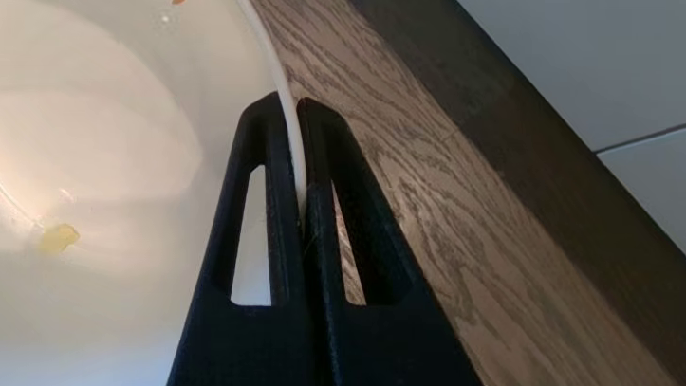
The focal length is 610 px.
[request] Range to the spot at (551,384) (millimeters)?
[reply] I'd say 713 mm.
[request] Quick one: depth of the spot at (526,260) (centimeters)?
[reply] It's roughly 72.1 cm from the lens.
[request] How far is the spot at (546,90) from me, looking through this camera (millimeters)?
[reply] Roughly 612 mm.
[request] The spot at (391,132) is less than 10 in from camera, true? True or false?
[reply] False
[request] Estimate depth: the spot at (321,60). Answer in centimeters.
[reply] Roughly 71.2 cm from the viewpoint.
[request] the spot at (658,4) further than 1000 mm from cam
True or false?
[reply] False
